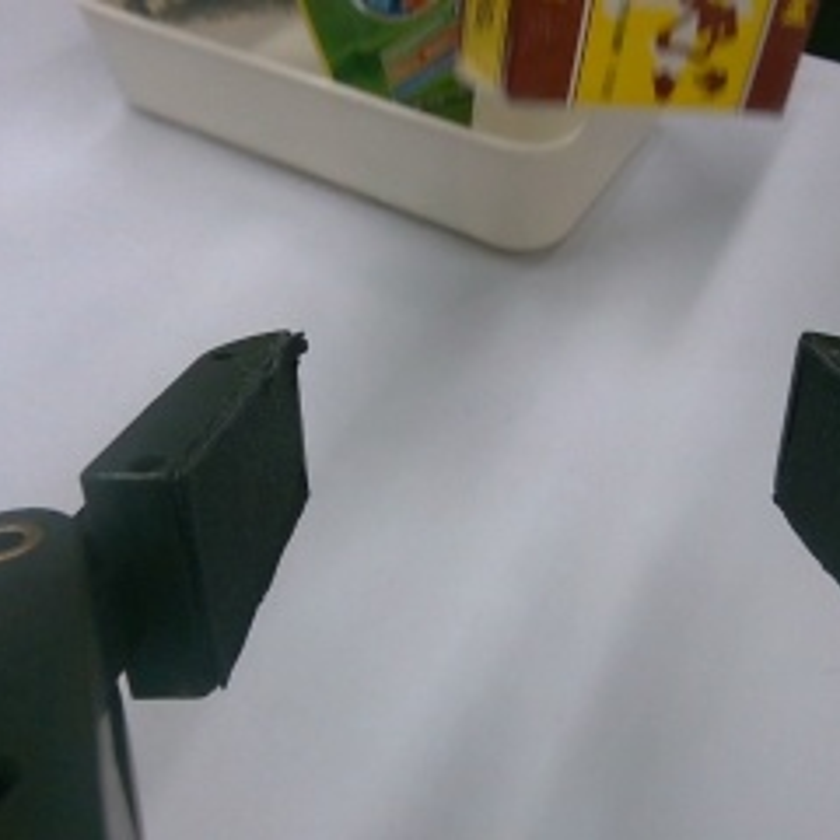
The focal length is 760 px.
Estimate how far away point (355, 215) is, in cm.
29.4
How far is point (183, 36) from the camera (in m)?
0.272
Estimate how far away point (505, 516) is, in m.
0.215
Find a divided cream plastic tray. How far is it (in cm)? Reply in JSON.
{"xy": [505, 180], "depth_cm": 24.9}
